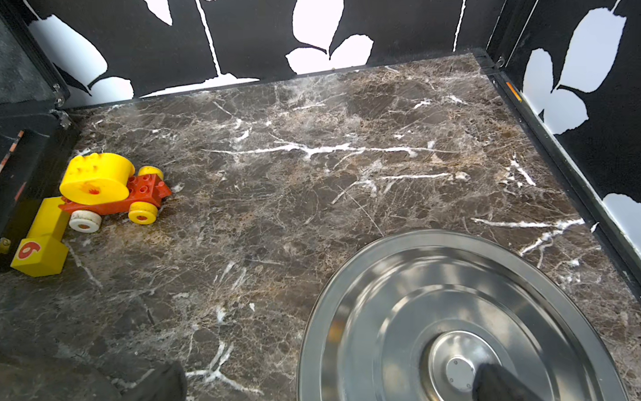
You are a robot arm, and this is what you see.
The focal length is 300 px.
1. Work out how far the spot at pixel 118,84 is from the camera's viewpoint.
The camera is 48.1 centimeters from the spot at pixel 118,84.
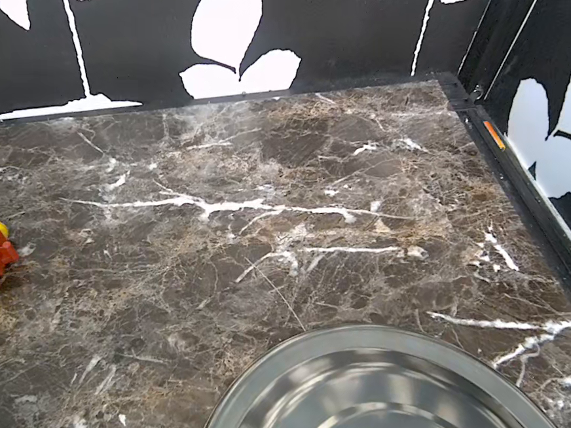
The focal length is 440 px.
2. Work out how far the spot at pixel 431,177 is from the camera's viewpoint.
The camera is 46.5 centimeters from the spot at pixel 431,177.
